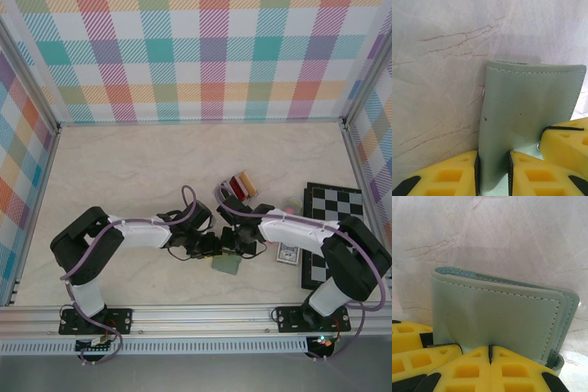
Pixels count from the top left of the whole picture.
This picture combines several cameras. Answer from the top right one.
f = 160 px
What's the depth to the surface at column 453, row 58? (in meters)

Close to 0.065 m.

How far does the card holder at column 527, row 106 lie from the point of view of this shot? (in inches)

3.1 in, roughly.

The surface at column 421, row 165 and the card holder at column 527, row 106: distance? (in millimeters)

~58 mm

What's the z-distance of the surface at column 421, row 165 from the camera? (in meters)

Approximately 0.074 m.

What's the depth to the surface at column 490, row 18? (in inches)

The camera is 2.7 in from the surface at column 490, row 18.

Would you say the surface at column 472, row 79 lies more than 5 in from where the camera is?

No.

